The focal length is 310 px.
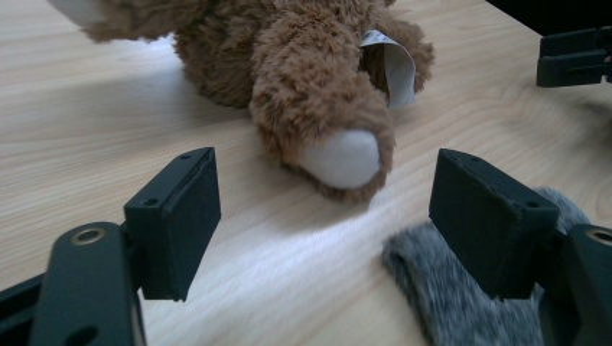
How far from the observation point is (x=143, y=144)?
7.68 inches

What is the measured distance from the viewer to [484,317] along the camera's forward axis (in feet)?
0.495

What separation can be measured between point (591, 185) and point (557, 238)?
245 millimetres

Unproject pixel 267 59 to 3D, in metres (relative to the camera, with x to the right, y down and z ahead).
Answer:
(-0.020, -0.059, 0.164)

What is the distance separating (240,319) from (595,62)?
12.84 inches

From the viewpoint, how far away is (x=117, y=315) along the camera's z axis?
0.050 meters

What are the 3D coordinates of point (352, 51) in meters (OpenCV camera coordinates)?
(0.026, -0.068, 0.175)

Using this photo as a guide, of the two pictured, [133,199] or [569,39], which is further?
[569,39]

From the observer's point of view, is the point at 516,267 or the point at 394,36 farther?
the point at 394,36

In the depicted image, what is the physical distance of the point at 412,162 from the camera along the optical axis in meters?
0.228

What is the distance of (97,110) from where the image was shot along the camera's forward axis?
204 millimetres

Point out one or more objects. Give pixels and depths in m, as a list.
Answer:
- teddy bear (345, 156): 0.162 m

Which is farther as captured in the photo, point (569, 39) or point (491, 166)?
point (569, 39)

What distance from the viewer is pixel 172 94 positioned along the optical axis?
0.739ft

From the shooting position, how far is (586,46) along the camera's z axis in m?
0.289

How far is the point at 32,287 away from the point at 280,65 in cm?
12.8

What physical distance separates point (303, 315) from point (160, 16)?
173 millimetres

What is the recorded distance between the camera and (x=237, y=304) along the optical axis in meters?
0.150
